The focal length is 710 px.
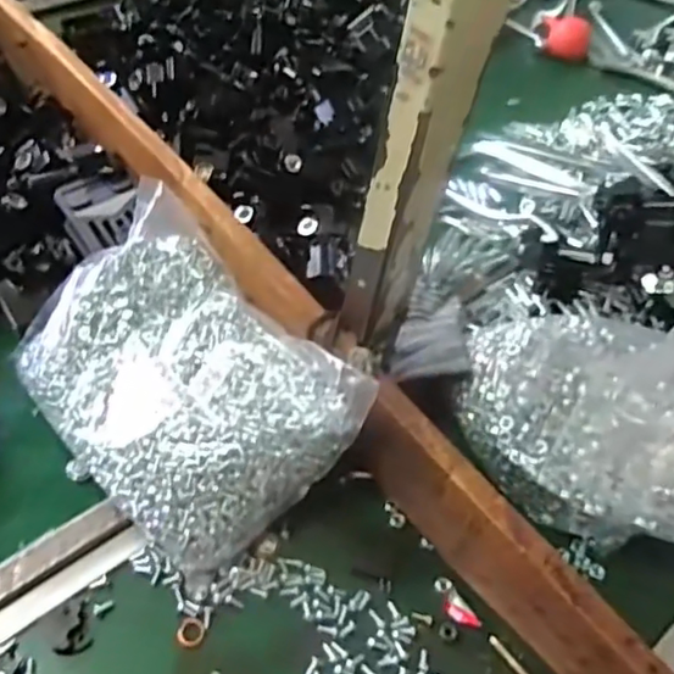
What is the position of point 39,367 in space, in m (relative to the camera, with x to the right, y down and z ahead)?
(-0.213, 0.022, 0.497)

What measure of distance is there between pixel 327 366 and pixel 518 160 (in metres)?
0.412

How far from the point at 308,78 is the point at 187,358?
385 millimetres

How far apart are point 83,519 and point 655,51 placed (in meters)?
0.897

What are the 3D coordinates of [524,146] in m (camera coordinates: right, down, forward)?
(0.208, -0.212, 0.785)

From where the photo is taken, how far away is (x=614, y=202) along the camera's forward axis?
631mm

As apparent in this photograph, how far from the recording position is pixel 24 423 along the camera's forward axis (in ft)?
1.665

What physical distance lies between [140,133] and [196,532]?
31.8 centimetres

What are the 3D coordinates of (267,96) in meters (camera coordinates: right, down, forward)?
(-0.072, -0.250, 0.719)

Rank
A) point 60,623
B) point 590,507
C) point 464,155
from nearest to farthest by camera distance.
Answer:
point 60,623 → point 590,507 → point 464,155

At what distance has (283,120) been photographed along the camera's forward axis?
0.707 metres

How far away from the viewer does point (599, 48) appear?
0.933 m

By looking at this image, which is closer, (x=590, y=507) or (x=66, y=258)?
(x=590, y=507)

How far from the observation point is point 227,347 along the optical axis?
0.492 m

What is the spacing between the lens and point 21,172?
61.2cm

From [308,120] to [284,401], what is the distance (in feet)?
1.158

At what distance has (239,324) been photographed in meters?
0.517

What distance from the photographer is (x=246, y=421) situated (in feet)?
1.496

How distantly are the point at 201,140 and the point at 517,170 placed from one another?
330mm

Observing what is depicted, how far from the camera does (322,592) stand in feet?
1.497

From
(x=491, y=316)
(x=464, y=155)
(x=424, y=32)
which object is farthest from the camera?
(x=464, y=155)

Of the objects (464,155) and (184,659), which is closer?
(184,659)

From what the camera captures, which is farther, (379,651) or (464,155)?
(464,155)
